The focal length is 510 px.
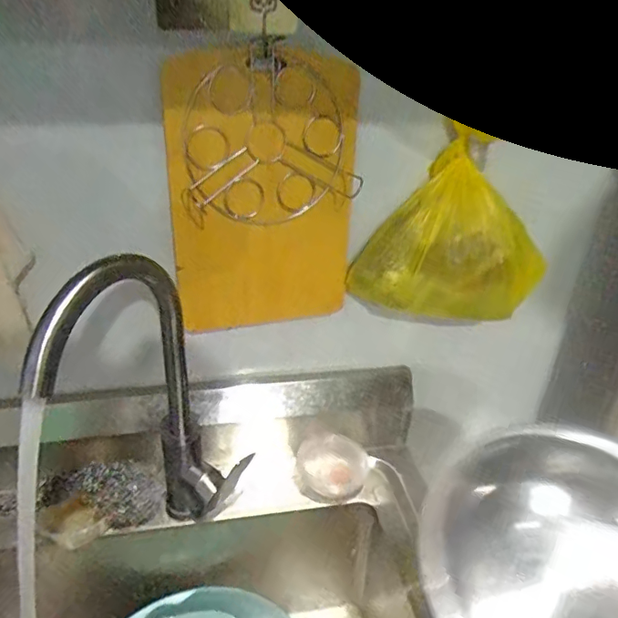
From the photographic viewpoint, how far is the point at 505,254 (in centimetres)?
53.5

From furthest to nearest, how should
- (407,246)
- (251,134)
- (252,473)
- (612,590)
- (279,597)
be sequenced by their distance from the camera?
(279,597)
(252,473)
(407,246)
(251,134)
(612,590)

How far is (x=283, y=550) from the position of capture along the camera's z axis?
714mm

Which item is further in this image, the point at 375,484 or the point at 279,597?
the point at 279,597

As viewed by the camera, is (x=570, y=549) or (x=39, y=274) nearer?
(x=570, y=549)

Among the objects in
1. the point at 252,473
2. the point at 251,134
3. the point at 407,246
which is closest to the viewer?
the point at 251,134

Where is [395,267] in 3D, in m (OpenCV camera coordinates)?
(0.093, -0.045, 0.546)

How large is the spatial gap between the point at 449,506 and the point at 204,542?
1.394ft

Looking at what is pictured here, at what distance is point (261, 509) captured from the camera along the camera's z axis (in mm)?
619

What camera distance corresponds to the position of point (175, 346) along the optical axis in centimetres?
51.4

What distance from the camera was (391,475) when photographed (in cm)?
66.9

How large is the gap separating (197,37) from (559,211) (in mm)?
463

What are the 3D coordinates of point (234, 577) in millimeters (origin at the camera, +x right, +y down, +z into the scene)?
(-102, 370, 699)

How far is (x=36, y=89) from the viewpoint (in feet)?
1.662

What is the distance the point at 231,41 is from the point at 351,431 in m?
0.467

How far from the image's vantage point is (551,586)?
1.304ft

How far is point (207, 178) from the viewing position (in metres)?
0.485

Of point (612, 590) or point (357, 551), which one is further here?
point (357, 551)

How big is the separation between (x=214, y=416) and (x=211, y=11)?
17.07 inches

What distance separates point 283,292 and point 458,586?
326mm

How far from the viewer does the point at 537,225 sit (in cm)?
64.6

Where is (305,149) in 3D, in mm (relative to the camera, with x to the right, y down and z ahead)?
(-3, -160, 509)

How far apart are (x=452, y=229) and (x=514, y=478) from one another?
25.1cm
